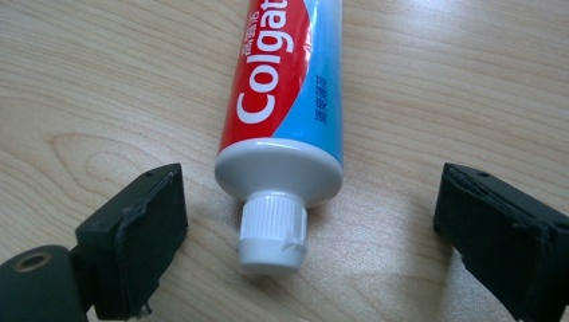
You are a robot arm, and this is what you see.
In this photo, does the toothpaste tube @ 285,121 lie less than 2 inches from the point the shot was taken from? nope
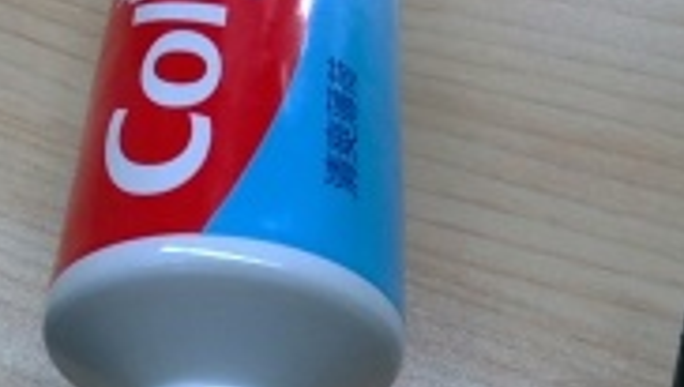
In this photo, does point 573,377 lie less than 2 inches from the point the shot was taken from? nope
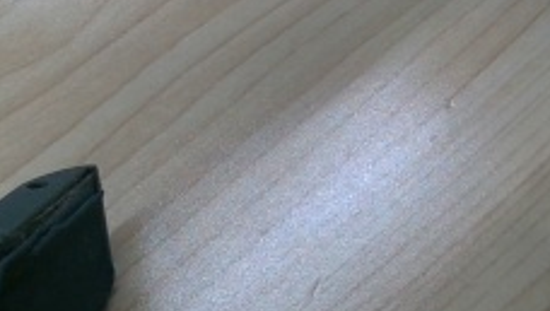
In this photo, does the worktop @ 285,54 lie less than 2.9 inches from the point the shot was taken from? nope
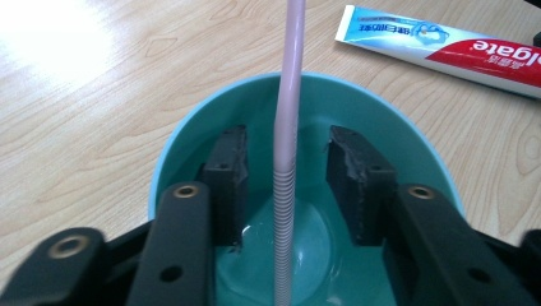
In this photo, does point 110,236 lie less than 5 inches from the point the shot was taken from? nope
